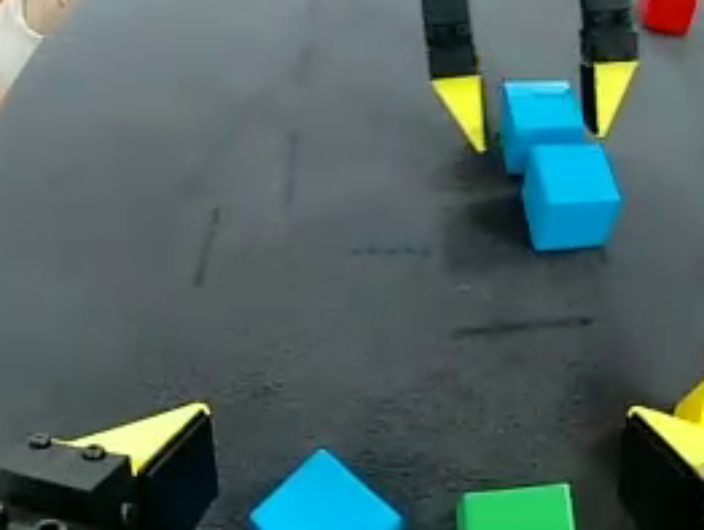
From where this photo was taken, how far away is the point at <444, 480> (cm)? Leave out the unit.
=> 17.4
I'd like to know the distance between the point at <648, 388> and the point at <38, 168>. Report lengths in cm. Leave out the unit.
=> 31.4
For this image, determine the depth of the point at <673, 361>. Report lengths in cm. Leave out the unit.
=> 18.4
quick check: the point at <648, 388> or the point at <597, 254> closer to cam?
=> point at <648, 388>
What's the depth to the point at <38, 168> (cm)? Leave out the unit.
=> 28.0
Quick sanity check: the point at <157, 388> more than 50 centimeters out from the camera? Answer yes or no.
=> no
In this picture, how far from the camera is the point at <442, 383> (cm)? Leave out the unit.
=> 19.3
